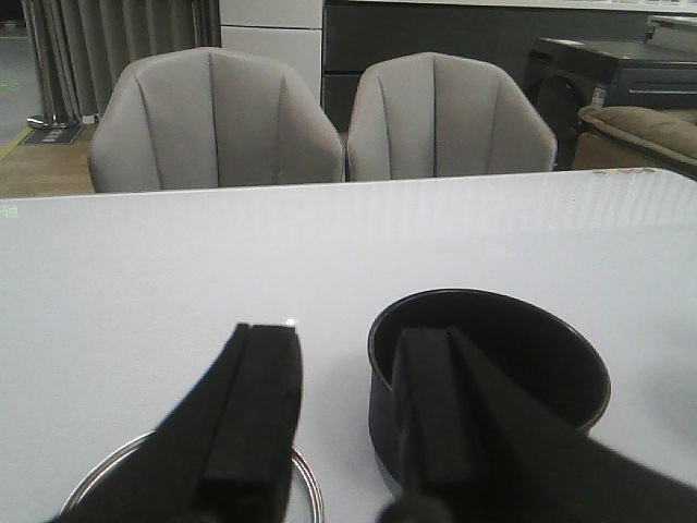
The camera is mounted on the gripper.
Which is nearest the camera out of the spot at column 137, row 506 and the spot at column 191, row 393?
Answer: The spot at column 137, row 506
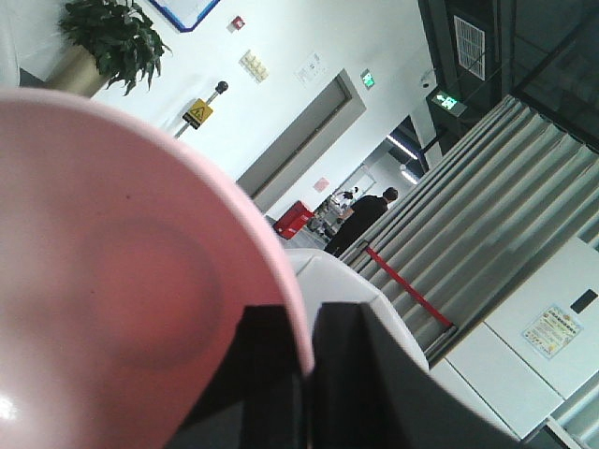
Which is nearest the camera out of the spot at column 341, row 414 and the spot at column 16, row 279?
Answer: The spot at column 341, row 414
